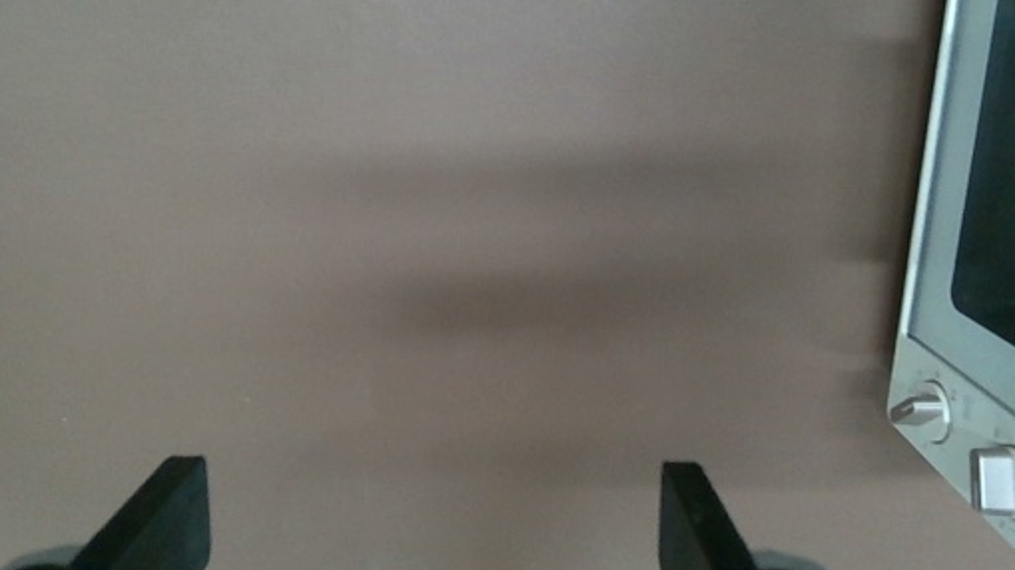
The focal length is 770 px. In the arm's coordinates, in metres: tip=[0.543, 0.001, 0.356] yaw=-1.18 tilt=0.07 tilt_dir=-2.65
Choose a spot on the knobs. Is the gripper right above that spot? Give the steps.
Knobs: at (922, 411)
Where the gripper would land: (481, 171)
Error right in the image: about 0.259 m
Error up in the image: about -0.137 m
Image right, in the arm's axes = (cos(yaw), sin(yaw)) = (cos(-1.18), sin(-1.18)) = (0.381, -0.925)
Image up, in the arm's axes = (-sin(yaw), cos(yaw)) = (0.925, 0.381)
Move = error right * image right + error up * image up = 0.259 * (0.381, -0.925) + (-0.137) * (0.925, 0.381) = (-0.028, -0.292) m
New position = tip + move = (0.543, 0.001) + (-0.028, -0.292) = (0.515, -0.291) m
Distance to move = sqrt((-0.028)^2 + (-0.292)^2) = 0.293 m
Lined up (within 0.02 m)? 0.293 >= 0.02, so no
